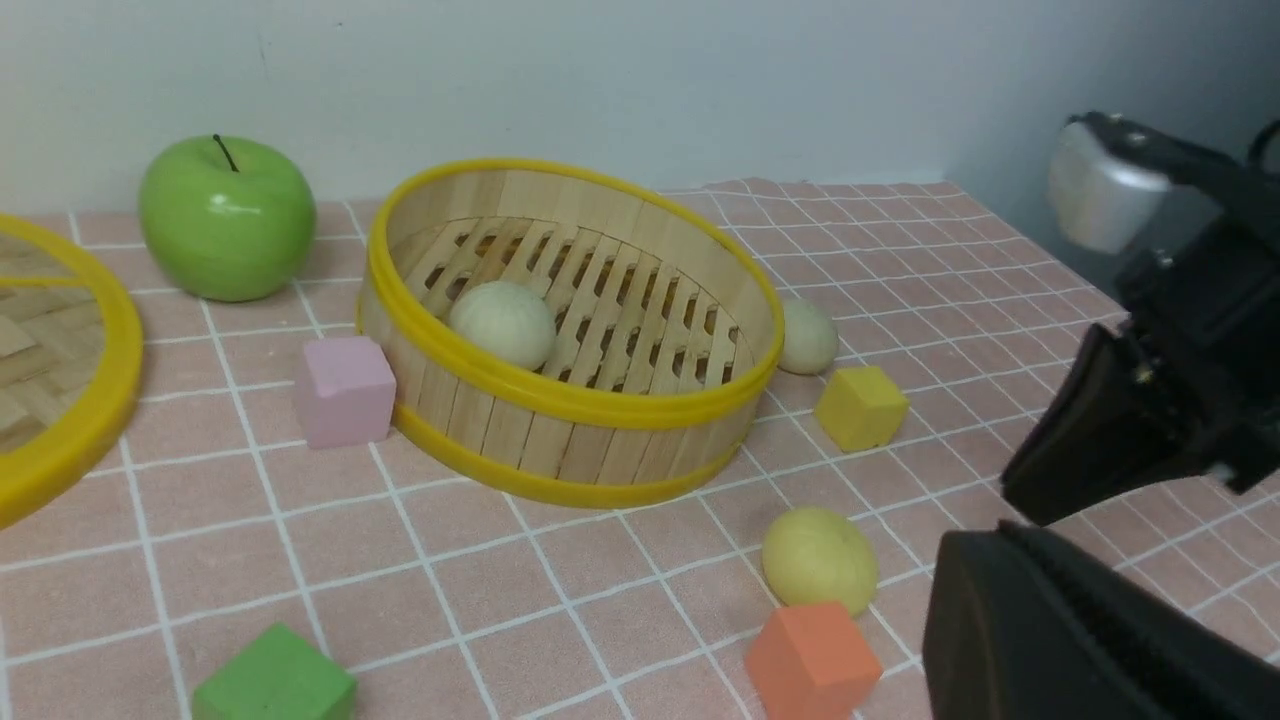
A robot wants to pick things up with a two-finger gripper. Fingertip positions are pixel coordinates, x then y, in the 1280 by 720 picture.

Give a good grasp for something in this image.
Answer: [[799, 395], [910, 443]]

